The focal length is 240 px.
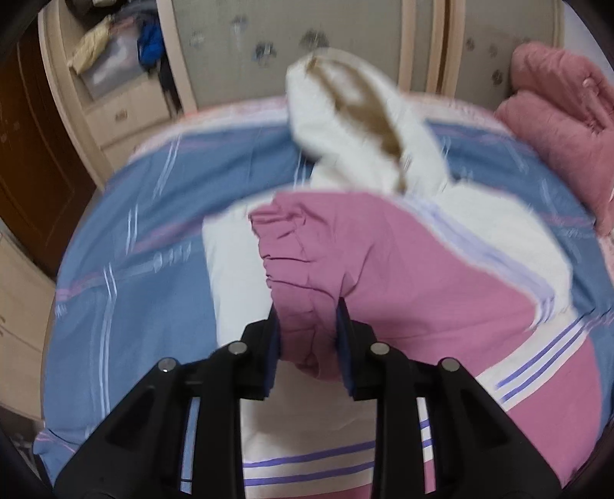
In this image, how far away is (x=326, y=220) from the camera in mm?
161

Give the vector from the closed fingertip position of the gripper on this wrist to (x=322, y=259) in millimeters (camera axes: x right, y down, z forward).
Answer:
(10, -25, 19)

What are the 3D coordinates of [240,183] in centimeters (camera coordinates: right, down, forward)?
(-10.6, -9.7, 35.7)

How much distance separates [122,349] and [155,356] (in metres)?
0.063

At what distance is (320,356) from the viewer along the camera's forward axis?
12.4 centimetres

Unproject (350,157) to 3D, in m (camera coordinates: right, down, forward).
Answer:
(0.060, -0.119, 0.306)

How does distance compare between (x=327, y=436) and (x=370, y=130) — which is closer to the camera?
(x=327, y=436)

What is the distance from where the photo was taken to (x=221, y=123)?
549mm

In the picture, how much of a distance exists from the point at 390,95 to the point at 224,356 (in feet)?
1.252

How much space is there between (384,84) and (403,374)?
1.261 ft

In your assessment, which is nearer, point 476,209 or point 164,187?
point 476,209

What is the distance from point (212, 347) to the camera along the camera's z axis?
0.203 metres

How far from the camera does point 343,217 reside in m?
0.163

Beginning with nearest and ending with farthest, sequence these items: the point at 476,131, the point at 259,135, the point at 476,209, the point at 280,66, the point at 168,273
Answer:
the point at 168,273
the point at 476,209
the point at 259,135
the point at 476,131
the point at 280,66

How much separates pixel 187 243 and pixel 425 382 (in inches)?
12.01

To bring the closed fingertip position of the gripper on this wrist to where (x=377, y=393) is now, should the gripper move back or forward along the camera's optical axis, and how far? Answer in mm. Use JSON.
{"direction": "back", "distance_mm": 63}

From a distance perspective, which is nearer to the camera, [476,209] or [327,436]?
[327,436]

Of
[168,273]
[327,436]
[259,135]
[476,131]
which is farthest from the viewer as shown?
[476,131]

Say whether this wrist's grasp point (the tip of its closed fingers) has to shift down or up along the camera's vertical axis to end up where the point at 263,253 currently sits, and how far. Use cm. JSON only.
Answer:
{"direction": "up", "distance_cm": 2.9}

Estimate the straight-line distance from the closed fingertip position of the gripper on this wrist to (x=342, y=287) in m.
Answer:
0.026

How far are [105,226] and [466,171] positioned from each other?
2.337 feet

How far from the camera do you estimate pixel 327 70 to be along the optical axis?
32.6 centimetres

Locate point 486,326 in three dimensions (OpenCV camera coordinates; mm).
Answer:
(138, 63, 135)

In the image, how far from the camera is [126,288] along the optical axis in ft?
0.827

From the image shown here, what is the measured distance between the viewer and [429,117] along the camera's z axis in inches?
21.34

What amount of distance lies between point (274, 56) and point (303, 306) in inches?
31.16

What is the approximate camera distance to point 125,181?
399 millimetres
